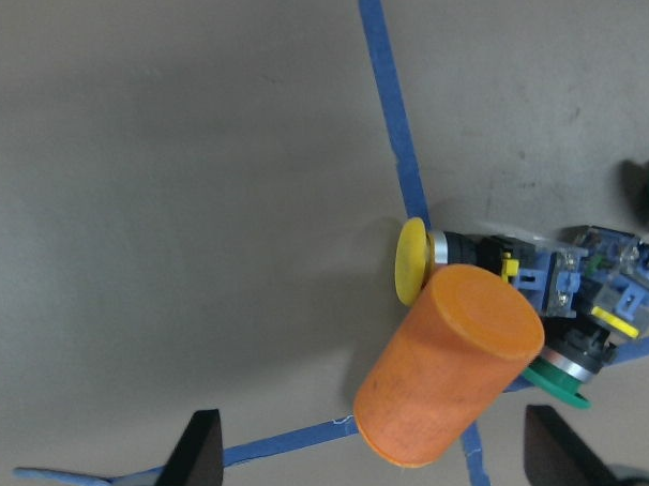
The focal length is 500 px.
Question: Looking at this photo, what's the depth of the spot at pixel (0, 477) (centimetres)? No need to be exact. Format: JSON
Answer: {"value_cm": 25}

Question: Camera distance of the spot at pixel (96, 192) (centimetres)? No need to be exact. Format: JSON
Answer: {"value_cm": 23}

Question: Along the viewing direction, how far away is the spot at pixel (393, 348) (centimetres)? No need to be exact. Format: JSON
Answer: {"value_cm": 20}

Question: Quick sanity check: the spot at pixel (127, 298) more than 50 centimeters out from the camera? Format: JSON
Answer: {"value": false}

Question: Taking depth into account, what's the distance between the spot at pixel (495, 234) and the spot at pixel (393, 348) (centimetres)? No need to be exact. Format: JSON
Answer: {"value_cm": 8}

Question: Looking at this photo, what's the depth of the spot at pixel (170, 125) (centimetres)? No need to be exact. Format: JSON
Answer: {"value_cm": 22}

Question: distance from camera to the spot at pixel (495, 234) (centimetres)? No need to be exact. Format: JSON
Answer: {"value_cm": 24}

